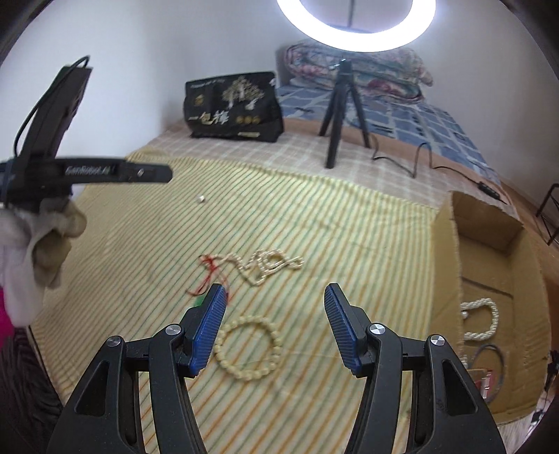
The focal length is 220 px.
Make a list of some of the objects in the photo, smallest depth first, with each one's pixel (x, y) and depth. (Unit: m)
1. pearl necklace: [262, 264], 0.217 m
2. red string: [207, 260], 0.228 m
3. black tripod: [344, 83], 0.290 m
4. black plastic bag: [243, 106], 0.390 m

